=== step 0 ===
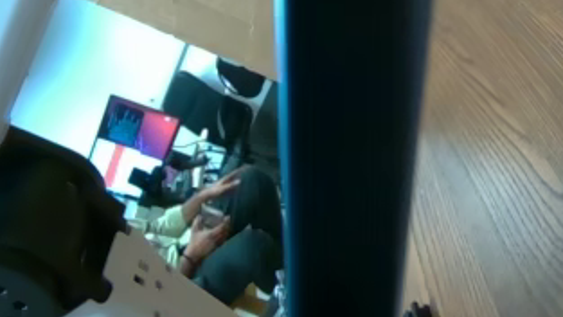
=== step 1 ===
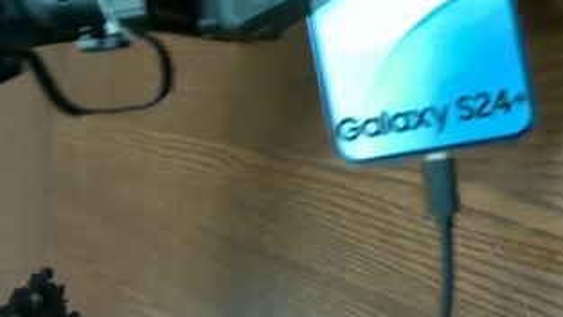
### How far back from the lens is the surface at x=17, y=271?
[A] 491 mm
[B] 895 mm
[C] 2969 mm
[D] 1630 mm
B

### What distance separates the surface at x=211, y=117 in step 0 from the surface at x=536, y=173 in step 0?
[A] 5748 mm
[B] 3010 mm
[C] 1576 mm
B

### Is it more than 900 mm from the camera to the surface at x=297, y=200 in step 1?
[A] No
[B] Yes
A

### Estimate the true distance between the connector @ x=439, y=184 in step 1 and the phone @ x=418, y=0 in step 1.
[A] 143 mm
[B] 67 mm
B

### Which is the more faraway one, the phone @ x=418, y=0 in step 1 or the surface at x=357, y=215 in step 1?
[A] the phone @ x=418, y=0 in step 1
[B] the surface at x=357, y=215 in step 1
B

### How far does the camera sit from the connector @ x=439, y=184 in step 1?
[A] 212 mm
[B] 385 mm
A

